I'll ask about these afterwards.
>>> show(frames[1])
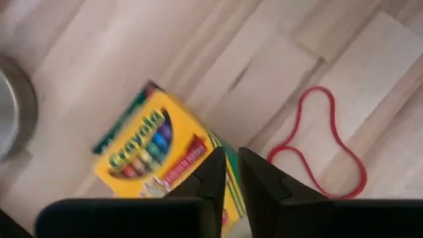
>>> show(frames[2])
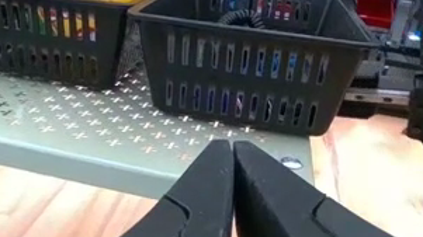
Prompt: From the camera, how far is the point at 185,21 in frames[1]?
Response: 163 millimeters

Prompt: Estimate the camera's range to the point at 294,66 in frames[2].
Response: 204 millimeters

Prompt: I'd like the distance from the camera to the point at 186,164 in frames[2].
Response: 191 millimeters

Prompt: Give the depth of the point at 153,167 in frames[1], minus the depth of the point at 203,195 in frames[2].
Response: 65 millimeters

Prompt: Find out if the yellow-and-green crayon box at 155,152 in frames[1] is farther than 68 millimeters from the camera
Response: Yes

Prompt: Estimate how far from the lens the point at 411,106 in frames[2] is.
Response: 341 millimeters

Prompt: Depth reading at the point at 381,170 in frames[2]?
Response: 535 millimeters

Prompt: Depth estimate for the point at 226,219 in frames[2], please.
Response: 70 millimeters

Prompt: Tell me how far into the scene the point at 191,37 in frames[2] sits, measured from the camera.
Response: 202 millimeters

